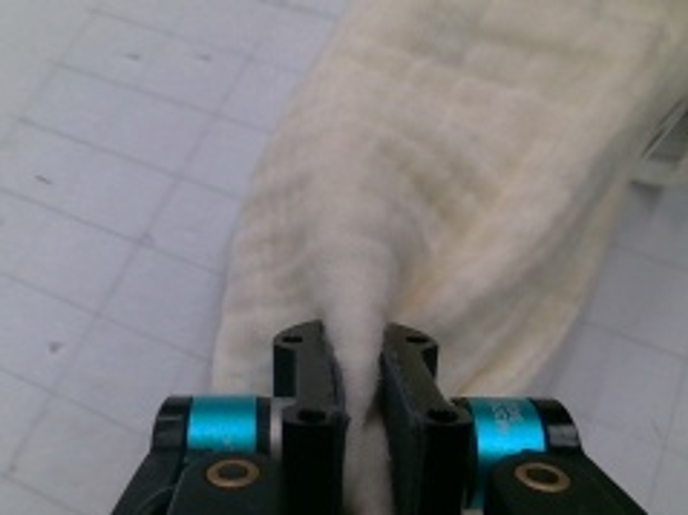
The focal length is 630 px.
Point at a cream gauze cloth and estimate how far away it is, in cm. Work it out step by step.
Pixel: (441, 179)
Edges: (237, 237), (548, 359)
Size in pixels = √((548 - 237)² + (359 - 237)²) = 334 px
Actual size ≈ 6.2 cm
Depth = focal length × actual size / size in pixels = 630 × 6.2 / 334 = 11.7 cm
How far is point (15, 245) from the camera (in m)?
0.149
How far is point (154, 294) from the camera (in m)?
0.142
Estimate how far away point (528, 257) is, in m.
0.106
